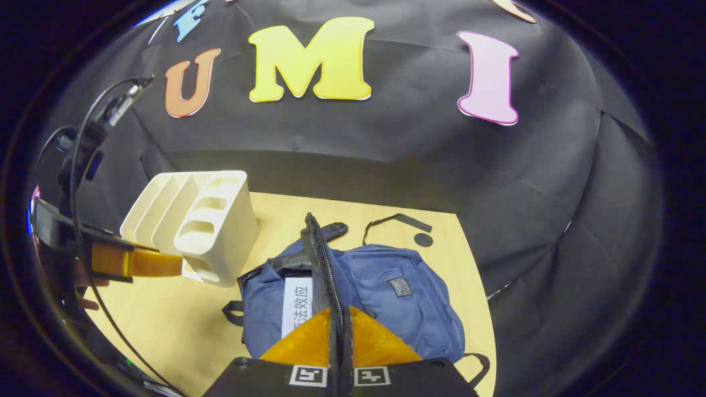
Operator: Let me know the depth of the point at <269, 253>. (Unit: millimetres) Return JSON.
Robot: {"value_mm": 521}
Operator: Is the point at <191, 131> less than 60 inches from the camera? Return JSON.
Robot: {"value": true}
